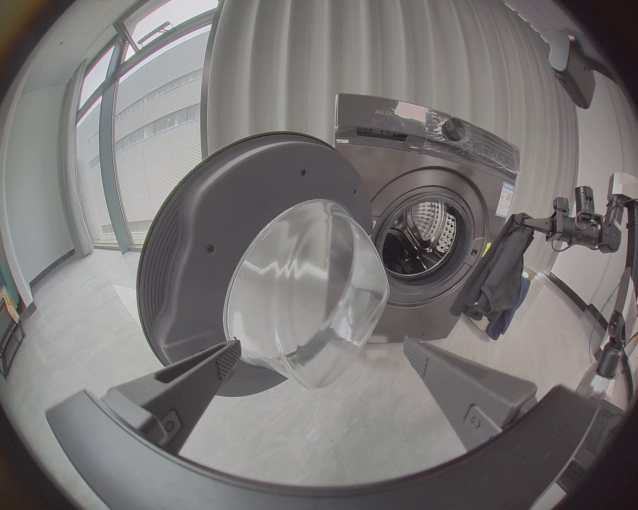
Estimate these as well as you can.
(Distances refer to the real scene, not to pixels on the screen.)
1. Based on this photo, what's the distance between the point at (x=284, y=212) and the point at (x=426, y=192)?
397 millimeters
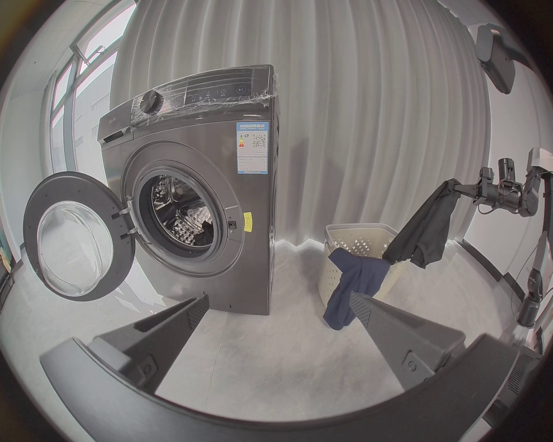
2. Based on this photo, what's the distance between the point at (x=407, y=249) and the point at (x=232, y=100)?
638 millimeters
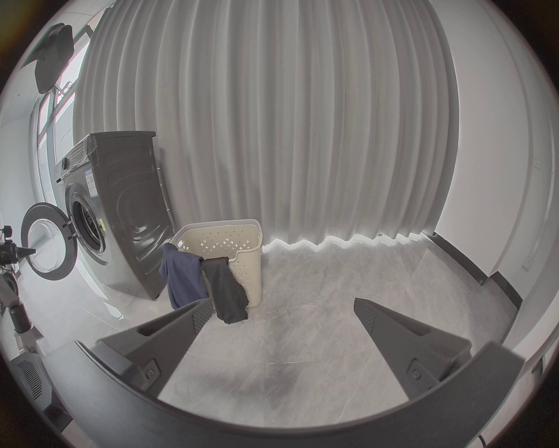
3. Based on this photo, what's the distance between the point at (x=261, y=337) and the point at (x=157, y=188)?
922 millimeters
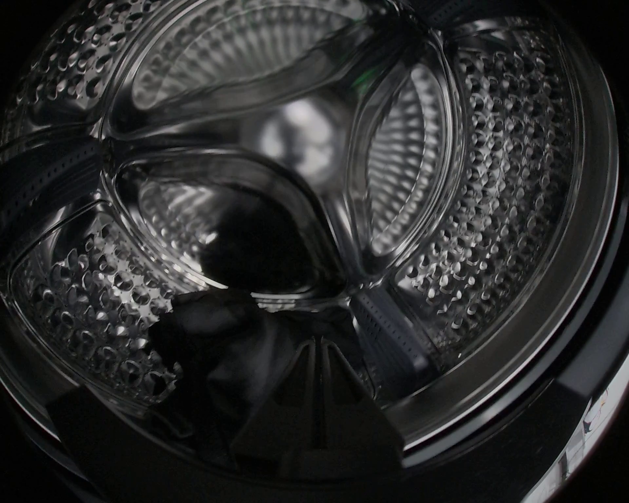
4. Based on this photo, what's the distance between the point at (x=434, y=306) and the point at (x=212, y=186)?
321 millimeters
